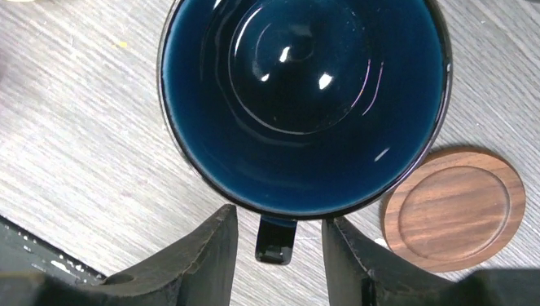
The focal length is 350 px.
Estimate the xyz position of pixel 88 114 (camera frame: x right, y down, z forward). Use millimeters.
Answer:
(-108, -23, 215)

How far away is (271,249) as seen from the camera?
0.138 meters

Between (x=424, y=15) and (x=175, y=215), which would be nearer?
(x=424, y=15)

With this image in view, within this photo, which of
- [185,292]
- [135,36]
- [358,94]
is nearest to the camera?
[185,292]

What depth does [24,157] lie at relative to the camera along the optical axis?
8.97 inches

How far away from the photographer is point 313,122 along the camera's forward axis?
0.552ft

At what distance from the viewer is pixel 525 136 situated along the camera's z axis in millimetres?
202

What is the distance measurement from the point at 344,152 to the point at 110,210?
171 millimetres

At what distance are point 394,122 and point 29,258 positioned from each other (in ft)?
0.879

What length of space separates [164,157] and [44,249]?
12.0 centimetres

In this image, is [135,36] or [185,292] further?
[135,36]

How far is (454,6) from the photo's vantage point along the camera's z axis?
181 millimetres

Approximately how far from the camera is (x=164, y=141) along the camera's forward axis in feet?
0.716

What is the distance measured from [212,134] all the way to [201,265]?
0.198 ft

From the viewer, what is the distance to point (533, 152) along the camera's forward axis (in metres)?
0.205

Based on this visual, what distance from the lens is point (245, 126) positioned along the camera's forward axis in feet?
0.536

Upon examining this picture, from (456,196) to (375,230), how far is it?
0.056 m

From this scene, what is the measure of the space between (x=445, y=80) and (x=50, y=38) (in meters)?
0.203

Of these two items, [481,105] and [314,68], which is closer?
[314,68]

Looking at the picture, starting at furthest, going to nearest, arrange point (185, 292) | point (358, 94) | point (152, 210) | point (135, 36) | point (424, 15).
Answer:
point (152, 210)
point (135, 36)
point (358, 94)
point (424, 15)
point (185, 292)

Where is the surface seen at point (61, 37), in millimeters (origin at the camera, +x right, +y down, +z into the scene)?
(-114, -63, 200)

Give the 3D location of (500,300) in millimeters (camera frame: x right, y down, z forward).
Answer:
(22, 14, 31)

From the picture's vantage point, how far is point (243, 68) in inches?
6.65
